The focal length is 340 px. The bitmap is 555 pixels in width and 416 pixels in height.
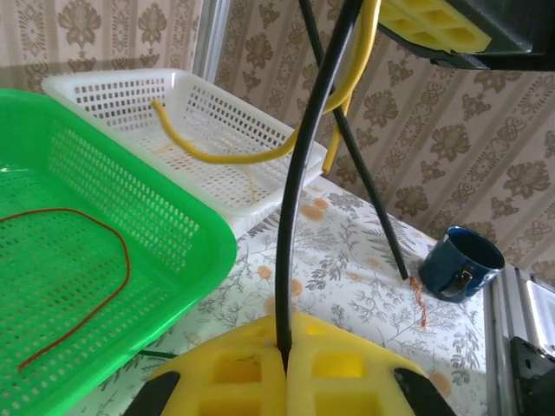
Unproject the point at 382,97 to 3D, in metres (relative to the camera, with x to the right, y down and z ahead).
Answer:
(0.191, -0.208, 0.629)

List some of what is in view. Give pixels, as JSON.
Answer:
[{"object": "black cable", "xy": [299, 173]}, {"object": "black strand", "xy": [290, 199]}]

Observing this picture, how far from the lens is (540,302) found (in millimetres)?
580

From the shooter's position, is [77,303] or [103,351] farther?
[77,303]

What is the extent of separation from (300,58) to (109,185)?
0.457 metres

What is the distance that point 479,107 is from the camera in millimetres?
563

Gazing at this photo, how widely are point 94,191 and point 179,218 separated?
13.4cm

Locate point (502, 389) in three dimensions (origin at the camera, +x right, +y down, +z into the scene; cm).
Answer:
(26.8, 21.9, 40.4)

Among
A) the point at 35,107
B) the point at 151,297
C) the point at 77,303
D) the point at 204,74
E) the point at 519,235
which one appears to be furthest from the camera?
the point at 204,74

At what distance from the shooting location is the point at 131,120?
569 mm

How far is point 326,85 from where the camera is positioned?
0.073m

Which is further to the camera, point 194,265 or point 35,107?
point 35,107

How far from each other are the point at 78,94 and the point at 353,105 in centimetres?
46.9

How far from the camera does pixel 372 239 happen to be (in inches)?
22.47

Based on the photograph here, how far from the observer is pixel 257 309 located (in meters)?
0.388

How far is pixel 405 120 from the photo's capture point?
62.6cm

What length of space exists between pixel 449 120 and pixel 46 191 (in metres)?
0.631

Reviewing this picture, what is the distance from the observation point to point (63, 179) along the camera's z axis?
0.428m
